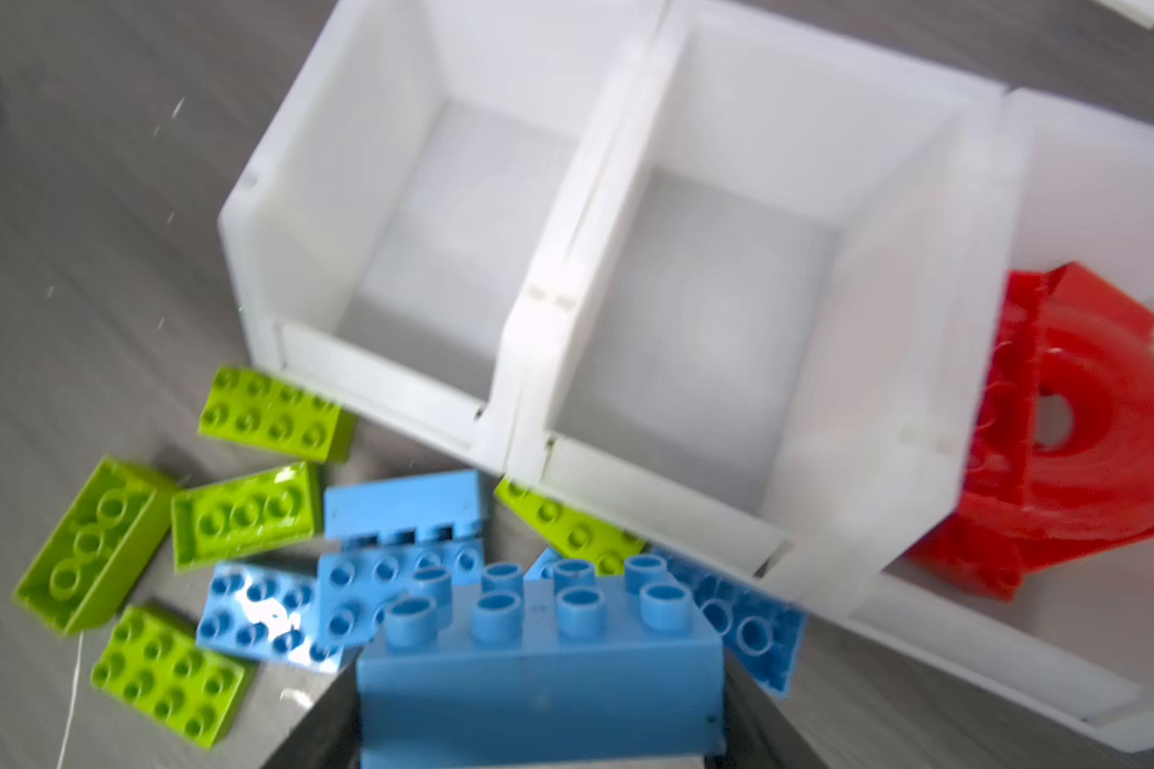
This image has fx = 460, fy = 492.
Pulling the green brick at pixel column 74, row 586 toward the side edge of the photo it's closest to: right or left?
Left.
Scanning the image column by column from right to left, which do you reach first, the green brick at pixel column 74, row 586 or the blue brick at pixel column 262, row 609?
The blue brick.
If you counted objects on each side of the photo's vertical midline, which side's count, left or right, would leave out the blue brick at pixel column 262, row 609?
Right.
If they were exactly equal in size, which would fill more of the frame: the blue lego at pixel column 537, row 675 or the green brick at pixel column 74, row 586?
The blue lego.
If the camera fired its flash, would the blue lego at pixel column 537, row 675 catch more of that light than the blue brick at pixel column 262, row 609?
Yes.
